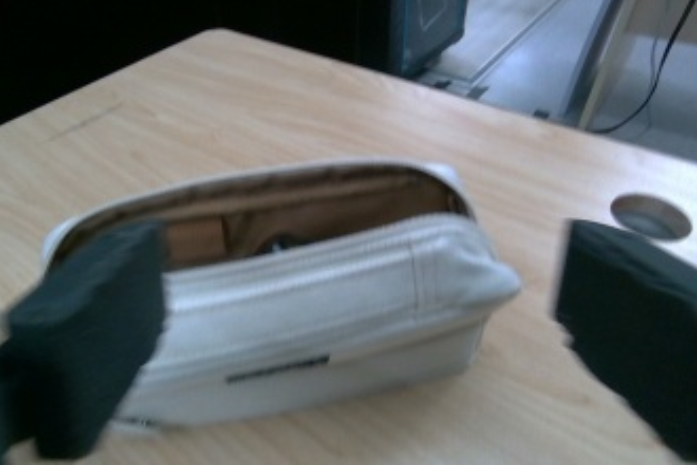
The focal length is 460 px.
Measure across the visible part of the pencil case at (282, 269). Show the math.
True size ≈ 11.8 cm
Endpoints: (264, 169), (307, 407)
Apparent size = √((307 − 264)² + (407 − 169)²) = 242 px
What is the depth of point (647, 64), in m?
1.746
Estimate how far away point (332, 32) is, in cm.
142.6
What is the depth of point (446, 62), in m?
1.904
